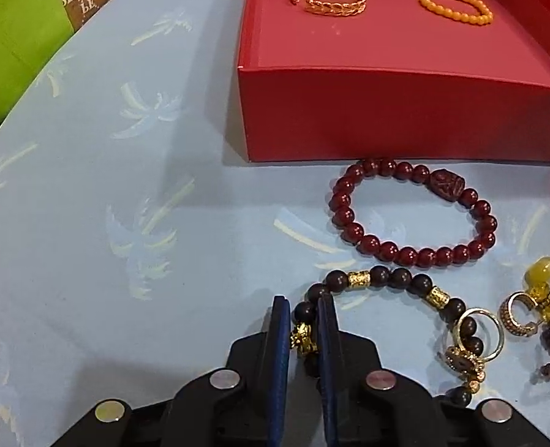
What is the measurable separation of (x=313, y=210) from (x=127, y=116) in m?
0.111

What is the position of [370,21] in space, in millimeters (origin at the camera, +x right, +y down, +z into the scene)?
(65, -143, 232)

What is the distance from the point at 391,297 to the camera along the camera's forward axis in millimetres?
130

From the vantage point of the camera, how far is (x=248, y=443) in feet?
0.215

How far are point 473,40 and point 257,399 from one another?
0.885 feet

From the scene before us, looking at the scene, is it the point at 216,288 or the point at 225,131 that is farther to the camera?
the point at 225,131

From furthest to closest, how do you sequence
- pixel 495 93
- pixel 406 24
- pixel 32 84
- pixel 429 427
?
pixel 406 24
pixel 32 84
pixel 495 93
pixel 429 427

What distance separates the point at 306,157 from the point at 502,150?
0.309 feet

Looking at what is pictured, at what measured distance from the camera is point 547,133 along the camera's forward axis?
13.9cm

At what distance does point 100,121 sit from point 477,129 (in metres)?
0.186

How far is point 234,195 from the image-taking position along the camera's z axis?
15.5 cm

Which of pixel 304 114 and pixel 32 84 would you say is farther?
pixel 32 84

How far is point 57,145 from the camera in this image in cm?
17.4

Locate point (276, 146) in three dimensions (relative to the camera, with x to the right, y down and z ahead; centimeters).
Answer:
(0.0, -3.2, 15.2)

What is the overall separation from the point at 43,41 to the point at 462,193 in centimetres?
29.5

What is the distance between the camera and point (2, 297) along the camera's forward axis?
12.9cm

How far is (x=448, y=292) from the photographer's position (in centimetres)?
13.0

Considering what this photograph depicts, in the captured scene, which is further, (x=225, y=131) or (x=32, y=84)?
(x=32, y=84)

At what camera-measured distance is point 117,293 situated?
132mm

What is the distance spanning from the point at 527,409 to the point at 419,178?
10.7cm

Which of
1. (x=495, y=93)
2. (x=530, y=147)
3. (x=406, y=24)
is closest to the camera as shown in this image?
(x=495, y=93)

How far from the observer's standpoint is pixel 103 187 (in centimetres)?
15.9

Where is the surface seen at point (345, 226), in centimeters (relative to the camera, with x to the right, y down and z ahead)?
(2.7, 0.1, 14.2)
